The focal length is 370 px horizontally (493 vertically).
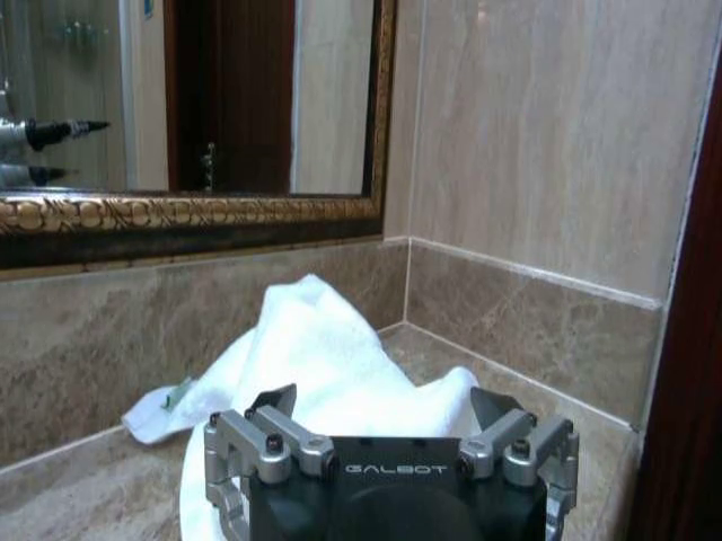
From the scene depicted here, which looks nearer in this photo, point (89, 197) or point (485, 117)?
point (89, 197)

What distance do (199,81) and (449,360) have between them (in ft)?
4.043

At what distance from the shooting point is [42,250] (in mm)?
297

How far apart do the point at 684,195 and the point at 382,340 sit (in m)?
0.416

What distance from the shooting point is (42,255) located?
298 millimetres

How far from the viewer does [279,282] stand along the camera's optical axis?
47.2 cm

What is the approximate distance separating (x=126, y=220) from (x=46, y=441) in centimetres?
16.1

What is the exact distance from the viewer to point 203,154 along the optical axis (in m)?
1.369

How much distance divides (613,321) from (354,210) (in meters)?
0.356

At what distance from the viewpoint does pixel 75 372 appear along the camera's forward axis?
0.328 meters

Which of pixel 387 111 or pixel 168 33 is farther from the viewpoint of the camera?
pixel 168 33

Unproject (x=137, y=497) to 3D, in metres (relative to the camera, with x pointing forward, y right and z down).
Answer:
(0.294, -0.186, 0.135)

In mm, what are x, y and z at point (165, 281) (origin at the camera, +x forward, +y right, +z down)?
(373, -206, 5)

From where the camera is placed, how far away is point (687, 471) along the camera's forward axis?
0.414 metres

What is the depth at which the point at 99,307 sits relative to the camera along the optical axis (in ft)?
1.098

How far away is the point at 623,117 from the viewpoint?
451 mm

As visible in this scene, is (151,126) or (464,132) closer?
(464,132)
